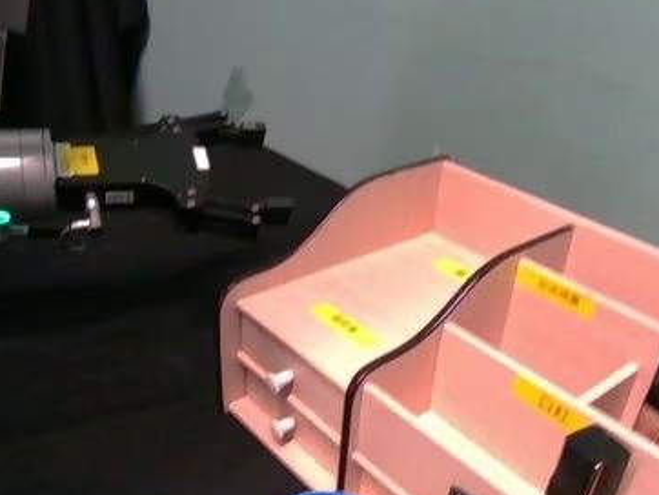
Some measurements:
Question: how far away is pixel (381,17) from the camera in this shot
[centimetres] Digits only.
Answer: 70.5

Question: From pixel (608,215), how far is pixel (425,11) (centimetres)? Digits only.
Answer: 24.7

Question: Say which is nearer to the lens: pixel (608,215) or pixel (142,419).
Answer: pixel (142,419)

Question: What's the z-distance of pixel (164,230) from the camera (centimetres)? Digits only.
Answer: 68.3

Question: quick check: pixel (294,466) or pixel (425,11) closer to cam?
Answer: pixel (294,466)

Question: dist pixel (142,419) to pixel (164,230) (centimetres)? Digits only.
Answer: 27.0

